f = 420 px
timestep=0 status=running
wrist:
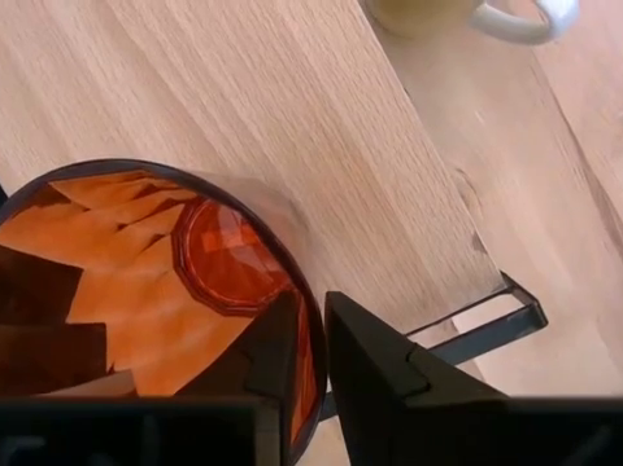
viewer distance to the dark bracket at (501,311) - 6.9 in
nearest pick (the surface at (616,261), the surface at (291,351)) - the surface at (291,351)
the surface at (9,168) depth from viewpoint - 7.8 in
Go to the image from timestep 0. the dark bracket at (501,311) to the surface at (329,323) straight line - 4.2 in
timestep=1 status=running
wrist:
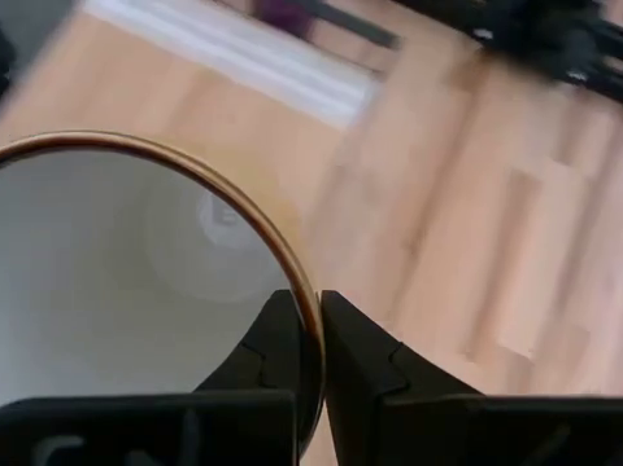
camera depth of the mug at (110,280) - 5.4 in
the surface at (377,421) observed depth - 2.5 in
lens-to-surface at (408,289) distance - 15.9 in
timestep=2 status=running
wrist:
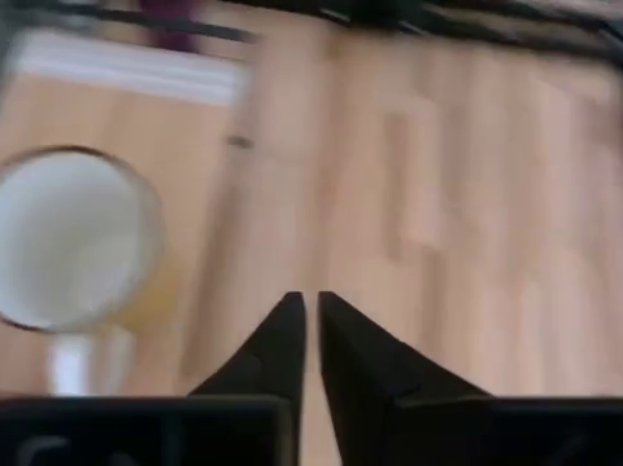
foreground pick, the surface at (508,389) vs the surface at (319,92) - the surface at (508,389)
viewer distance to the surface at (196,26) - 21.6 in
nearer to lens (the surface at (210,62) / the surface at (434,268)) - the surface at (210,62)
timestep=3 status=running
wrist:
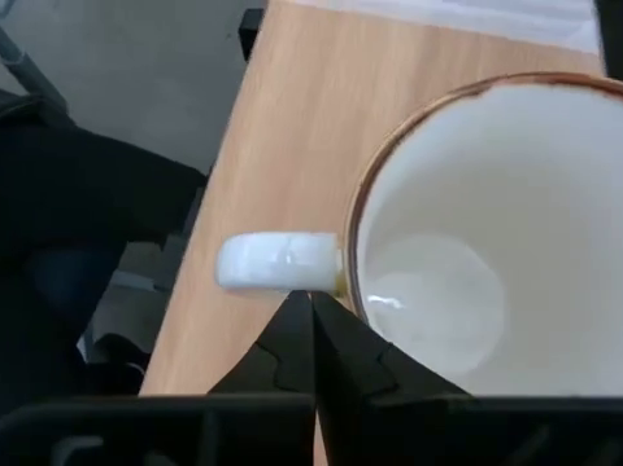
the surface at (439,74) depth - 9.1 in
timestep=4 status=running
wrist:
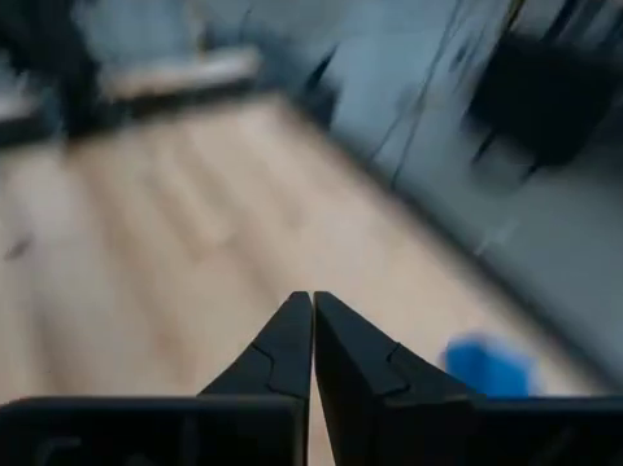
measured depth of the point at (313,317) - 3.5 in
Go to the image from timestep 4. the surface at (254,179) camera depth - 26.3 in
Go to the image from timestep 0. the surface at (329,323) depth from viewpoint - 3.8 in
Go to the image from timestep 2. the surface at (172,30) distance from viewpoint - 21.1 in
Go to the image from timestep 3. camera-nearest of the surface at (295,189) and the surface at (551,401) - the surface at (551,401)
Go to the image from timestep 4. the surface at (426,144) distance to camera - 96.7 in
